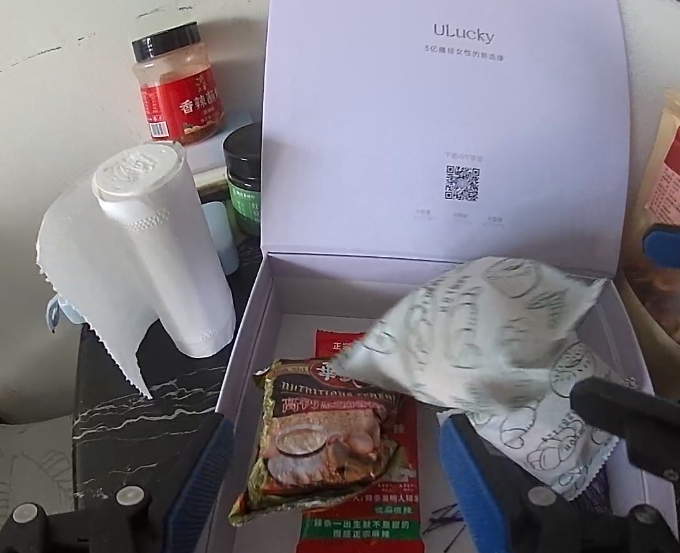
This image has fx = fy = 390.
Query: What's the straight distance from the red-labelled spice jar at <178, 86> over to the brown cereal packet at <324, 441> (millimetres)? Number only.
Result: 298
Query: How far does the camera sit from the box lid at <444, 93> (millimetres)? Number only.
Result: 196
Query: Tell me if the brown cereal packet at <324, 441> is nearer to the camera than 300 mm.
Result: Yes
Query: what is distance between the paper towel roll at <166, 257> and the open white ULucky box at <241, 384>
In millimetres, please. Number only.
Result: 76
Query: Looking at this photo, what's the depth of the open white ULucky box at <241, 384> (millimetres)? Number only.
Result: 188
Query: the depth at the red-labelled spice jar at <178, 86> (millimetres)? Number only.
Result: 283
